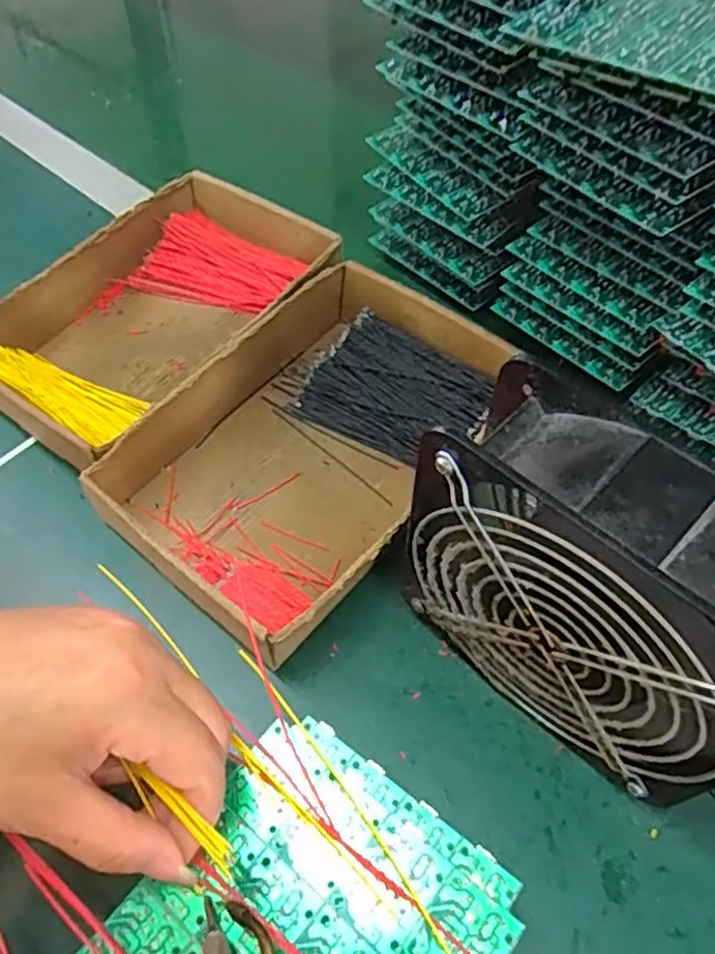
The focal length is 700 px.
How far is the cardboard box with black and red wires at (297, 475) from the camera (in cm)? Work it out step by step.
Edge pixels: (435, 301), (175, 586)
Real span ≈ 22.6 cm
Apparent span = √((435 − 175)² + (586 − 301)²) = 386 px
Depth = focal length × real span / apparent span = 700 × 22.6 / 386 = 41.0 cm
